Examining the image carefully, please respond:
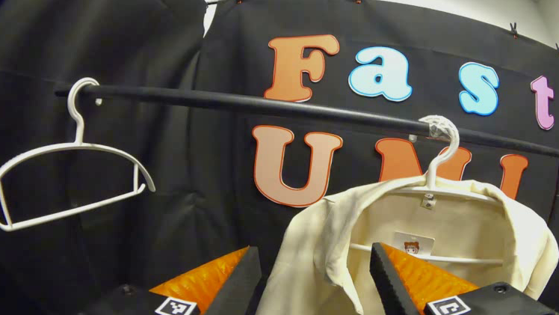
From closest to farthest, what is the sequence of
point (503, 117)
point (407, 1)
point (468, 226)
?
point (468, 226)
point (503, 117)
point (407, 1)

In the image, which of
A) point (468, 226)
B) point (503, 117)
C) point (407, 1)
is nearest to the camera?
point (468, 226)

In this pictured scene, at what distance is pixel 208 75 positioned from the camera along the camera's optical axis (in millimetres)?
988

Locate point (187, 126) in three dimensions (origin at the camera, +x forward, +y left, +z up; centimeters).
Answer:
(89.8, 37.2, 13.0)

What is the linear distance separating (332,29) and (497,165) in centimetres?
89.0

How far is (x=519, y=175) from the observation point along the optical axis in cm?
54.9

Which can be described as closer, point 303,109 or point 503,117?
point 303,109

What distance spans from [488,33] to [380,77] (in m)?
0.622

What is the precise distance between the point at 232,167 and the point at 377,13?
36.97 inches

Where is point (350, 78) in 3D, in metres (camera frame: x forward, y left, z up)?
(0.766, -0.242, 0.315)

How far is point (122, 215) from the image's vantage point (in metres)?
0.661

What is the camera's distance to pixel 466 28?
2.069 ft

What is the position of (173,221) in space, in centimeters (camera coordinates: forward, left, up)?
(81.6, 40.5, -27.5)

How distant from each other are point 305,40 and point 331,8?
0.246 meters

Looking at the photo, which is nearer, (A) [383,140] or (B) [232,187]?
(A) [383,140]

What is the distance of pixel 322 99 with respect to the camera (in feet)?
2.626

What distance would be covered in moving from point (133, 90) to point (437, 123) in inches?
13.97

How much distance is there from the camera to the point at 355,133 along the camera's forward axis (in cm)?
73.2

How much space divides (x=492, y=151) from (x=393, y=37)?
2.044 ft

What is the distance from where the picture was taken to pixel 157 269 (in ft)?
2.381

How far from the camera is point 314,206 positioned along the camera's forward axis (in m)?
0.363

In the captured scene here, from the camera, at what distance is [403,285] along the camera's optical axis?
0.290 ft

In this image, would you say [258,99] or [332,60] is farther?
[332,60]
